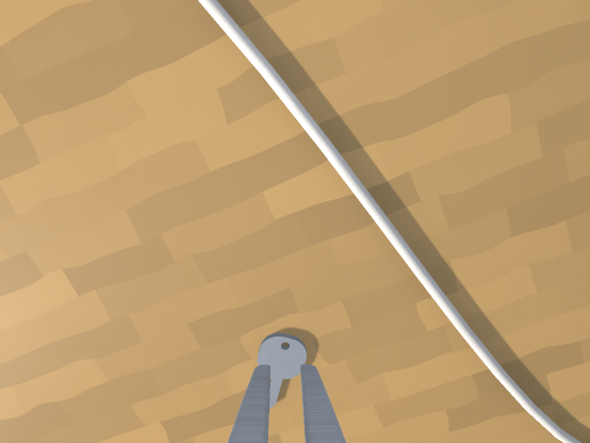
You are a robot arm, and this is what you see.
Question: Estimate how far from the lens the point at (91, 411) is. (Unit: centimeters)
Answer: 19.3 cm.

Question: Not the pixel distance, the real one: how far is the point at (233, 196) from the point at (42, 1) in centimeters?
Answer: 9.8 cm.

Question: How far from the key at (281, 360) is the point at (556, 149) in centimeters?
Answer: 14.4 cm.

Question: What's the as-the-crow-flies distance from the point at (91, 411) to the point at (404, 134) in centimeters?
Answer: 19.6 cm.

Question: Give me the depth of the point at (93, 314). (Unit: centimeters)
Answer: 17.9 cm.

Question: Please report the distance between the lens and the point at (233, 196). (Unit: centimeters)
Answer: 16.5 cm.

Question: what is distance of the key at (281, 360) to the camera
(Unit: centimeters)
Answer: 18.3 cm.

